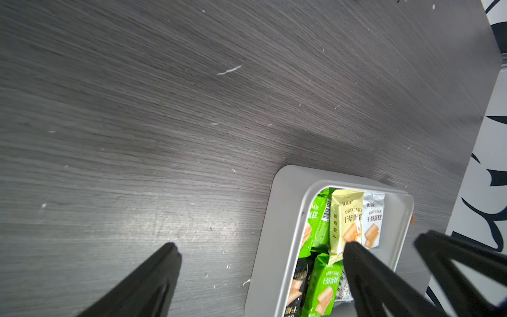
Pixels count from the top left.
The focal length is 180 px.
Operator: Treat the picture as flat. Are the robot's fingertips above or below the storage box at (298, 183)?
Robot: Below
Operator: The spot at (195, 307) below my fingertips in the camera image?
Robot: Yes
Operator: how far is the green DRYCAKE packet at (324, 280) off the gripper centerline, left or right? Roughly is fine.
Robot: Right: 8 cm
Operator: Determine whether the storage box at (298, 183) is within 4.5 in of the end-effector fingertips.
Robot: Yes
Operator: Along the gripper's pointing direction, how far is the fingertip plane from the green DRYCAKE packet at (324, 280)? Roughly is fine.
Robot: About 6 cm
